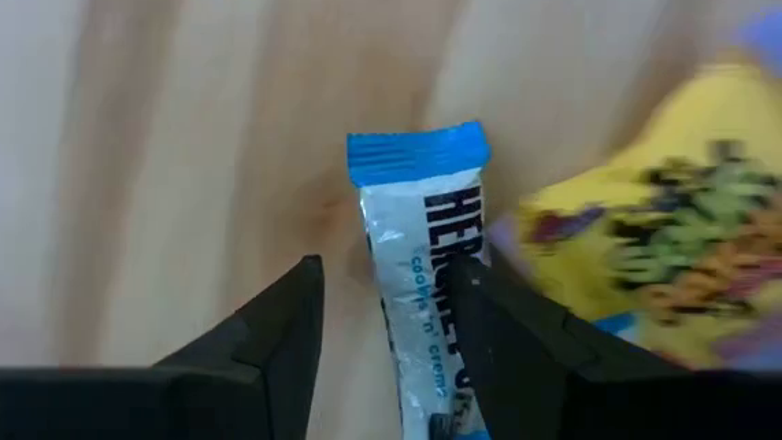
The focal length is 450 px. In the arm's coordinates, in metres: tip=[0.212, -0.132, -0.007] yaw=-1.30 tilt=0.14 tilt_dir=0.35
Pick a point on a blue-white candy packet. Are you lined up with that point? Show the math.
Blue-white candy packet: at (415, 170)
Spot straight below the gripper: (388, 274)
Offset right in the image ≈ 0.005 m
Offset up in the image ≈ 0.027 m
Image right, in the arm's axes = (cos(yaw), sin(yaw)) = (cos(-1.30), sin(-1.30)) = (0.267, -0.964)
Image up, in the arm's axes = (-sin(yaw), cos(yaw)) = (0.964, 0.267)
Move = offset right × image right + offset up × image up = 0.005 × (0.267, -0.964) + 0.027 × (0.964, 0.267) = (0.027, 0.002) m
Goal = tip + move = (0.212, -0.132) + (0.027, 0.002) = (0.239, -0.130) m
Length of the move = √(0.027² + 0.002²) = 0.027 m
Lined up (within 0.02 m)? 0.027 ≥ 0.02, so no
